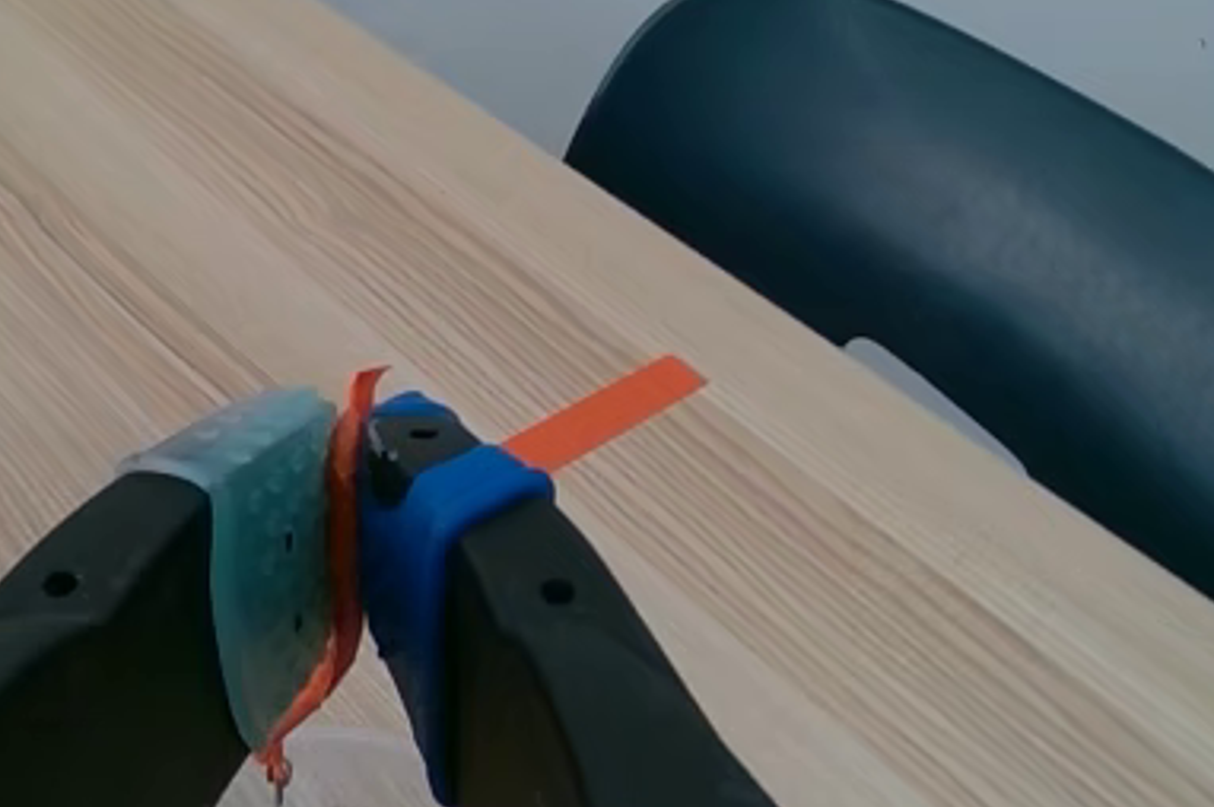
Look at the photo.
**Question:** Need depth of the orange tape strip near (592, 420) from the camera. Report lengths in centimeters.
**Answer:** 42.7 centimetres

